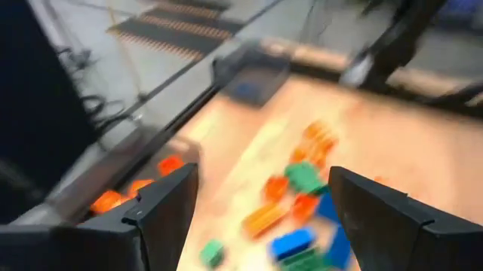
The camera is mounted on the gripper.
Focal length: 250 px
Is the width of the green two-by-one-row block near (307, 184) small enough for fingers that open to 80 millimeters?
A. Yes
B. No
A.

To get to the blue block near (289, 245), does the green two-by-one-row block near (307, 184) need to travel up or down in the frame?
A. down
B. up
A.

